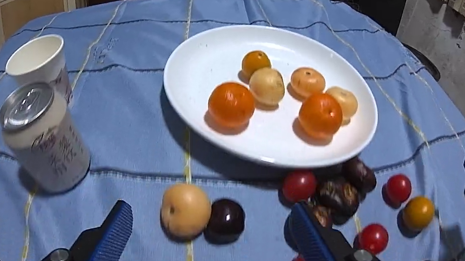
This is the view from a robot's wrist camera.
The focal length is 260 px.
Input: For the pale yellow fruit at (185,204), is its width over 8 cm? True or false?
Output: false
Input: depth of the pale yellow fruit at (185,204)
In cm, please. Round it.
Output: 18 cm, roughly.
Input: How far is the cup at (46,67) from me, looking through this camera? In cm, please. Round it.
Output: Depth: 21 cm.
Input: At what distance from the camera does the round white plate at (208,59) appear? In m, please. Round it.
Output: Its depth is about 0.34 m.
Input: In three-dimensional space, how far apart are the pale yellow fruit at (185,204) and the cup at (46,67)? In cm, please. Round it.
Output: About 19 cm.
